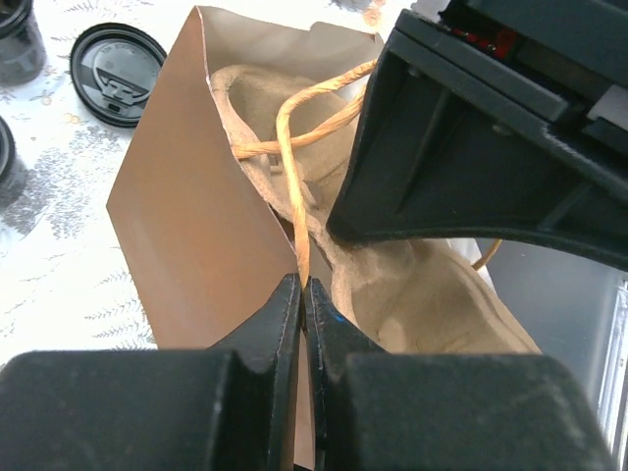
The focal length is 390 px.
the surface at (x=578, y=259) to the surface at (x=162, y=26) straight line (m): 0.697
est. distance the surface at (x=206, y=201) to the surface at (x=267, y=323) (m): 0.101
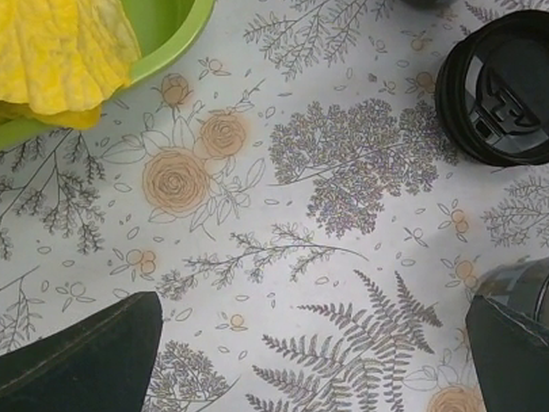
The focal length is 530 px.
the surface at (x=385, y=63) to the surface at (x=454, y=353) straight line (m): 0.201
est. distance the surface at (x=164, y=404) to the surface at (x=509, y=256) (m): 0.248
